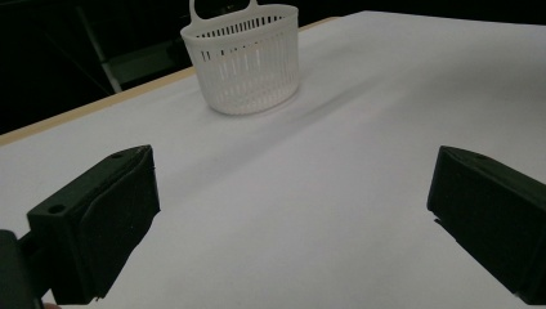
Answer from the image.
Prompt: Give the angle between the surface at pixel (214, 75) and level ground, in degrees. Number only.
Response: 88

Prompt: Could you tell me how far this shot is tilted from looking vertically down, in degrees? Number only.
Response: 53

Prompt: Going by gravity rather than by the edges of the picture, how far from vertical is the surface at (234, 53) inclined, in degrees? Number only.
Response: 2

